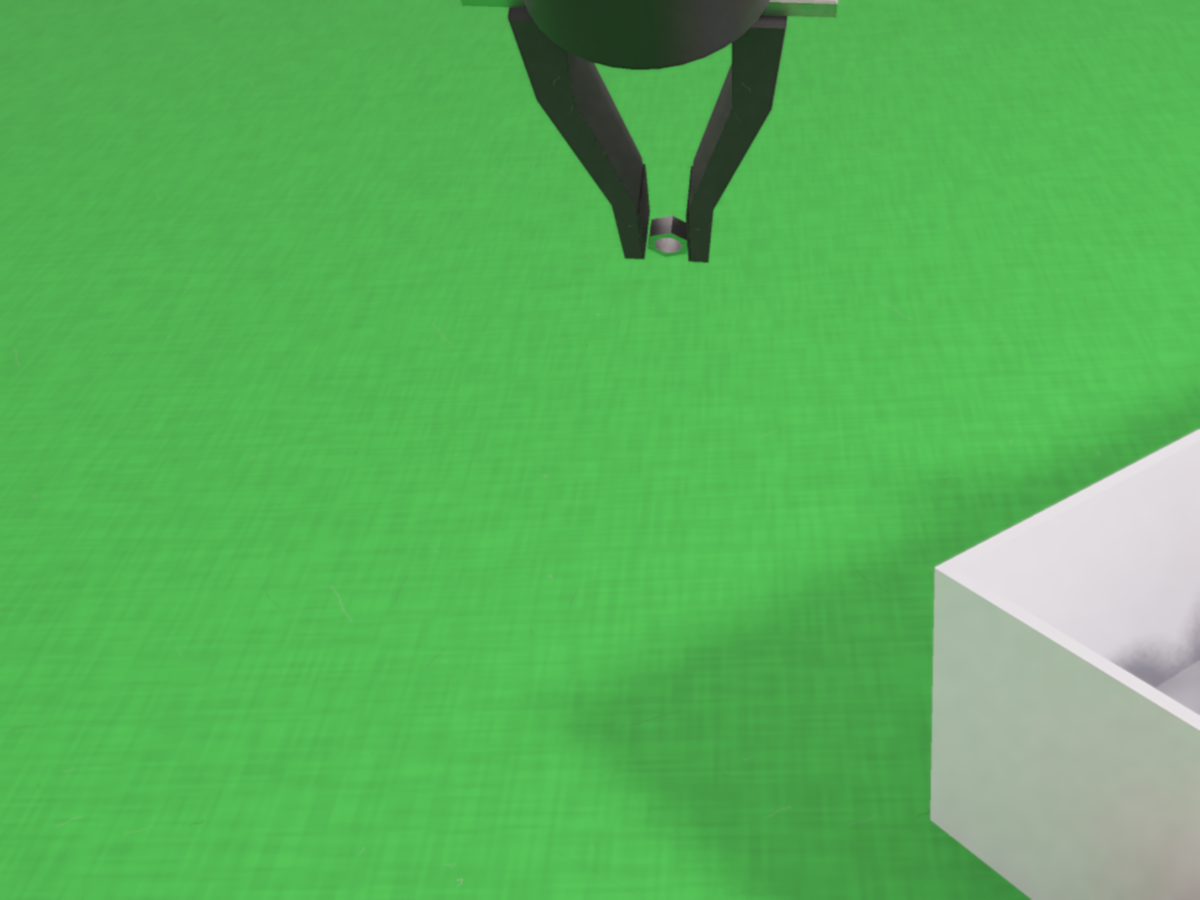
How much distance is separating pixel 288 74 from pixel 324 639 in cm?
98.2

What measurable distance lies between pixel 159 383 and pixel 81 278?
8.46 inches

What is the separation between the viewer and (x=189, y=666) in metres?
0.729

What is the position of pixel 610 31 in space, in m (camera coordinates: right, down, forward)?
(0.002, -0.097, 0.357)

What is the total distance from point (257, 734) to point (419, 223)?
588 mm

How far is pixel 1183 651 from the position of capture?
2.124 ft

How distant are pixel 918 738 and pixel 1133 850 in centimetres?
14.4

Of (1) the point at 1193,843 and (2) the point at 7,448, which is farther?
(2) the point at 7,448

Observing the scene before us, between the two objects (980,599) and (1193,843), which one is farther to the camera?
(980,599)

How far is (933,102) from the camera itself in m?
1.311

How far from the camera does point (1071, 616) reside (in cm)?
58.8

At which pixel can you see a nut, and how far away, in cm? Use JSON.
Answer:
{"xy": [667, 236], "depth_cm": 48.8}

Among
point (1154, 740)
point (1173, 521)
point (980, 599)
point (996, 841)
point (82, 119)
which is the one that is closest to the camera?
point (1154, 740)

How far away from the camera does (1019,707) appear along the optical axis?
0.525 m

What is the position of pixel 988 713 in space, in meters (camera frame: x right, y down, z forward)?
(0.137, 0.093, 0.541)

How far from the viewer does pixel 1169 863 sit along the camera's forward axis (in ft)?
1.600

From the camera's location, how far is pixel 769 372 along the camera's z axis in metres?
0.924

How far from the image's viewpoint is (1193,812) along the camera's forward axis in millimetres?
470
